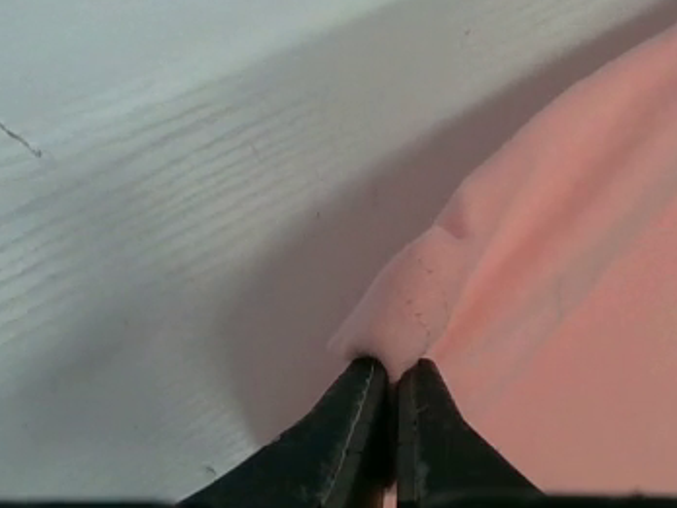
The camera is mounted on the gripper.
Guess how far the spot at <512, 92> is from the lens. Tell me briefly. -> The spot at <512, 92> sits 27.0 cm from the camera.
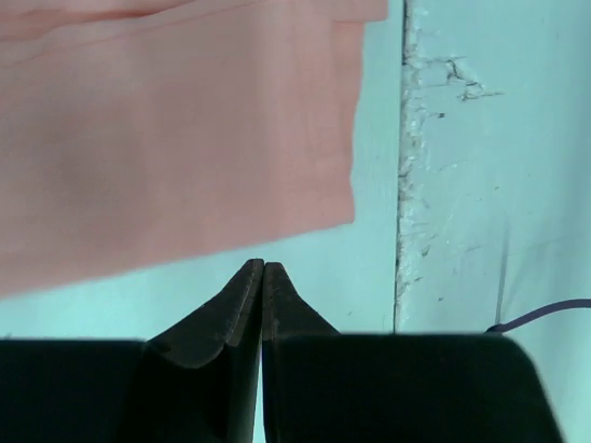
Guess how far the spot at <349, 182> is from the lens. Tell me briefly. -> The spot at <349, 182> sits 30.3 cm from the camera.
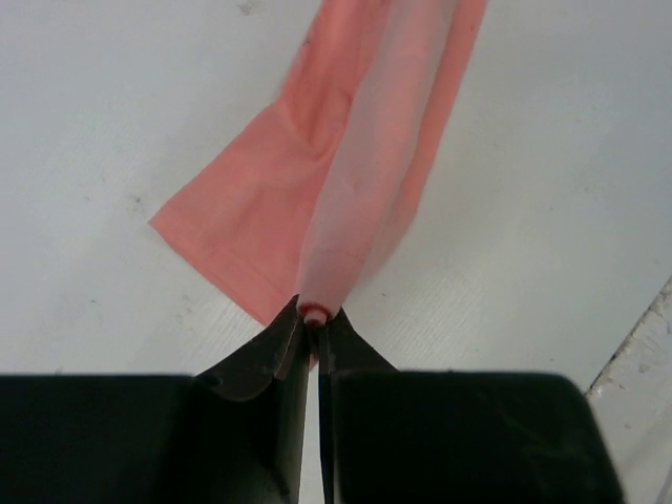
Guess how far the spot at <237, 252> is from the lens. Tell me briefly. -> The spot at <237, 252> sits 35.4 cm from the camera.
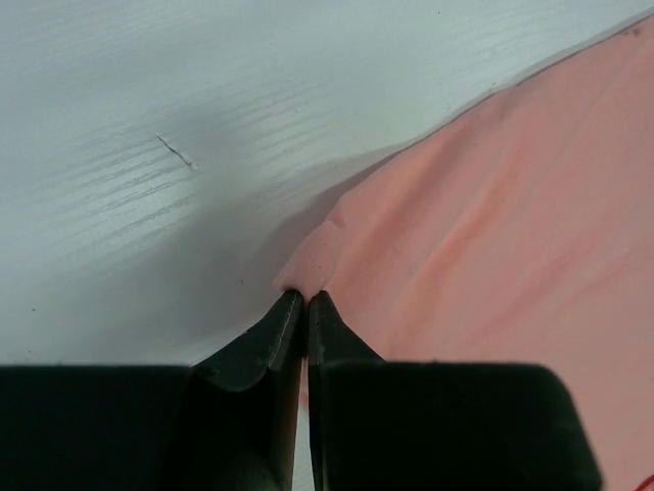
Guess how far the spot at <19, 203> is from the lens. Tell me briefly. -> The spot at <19, 203> sits 15.1 cm from the camera.
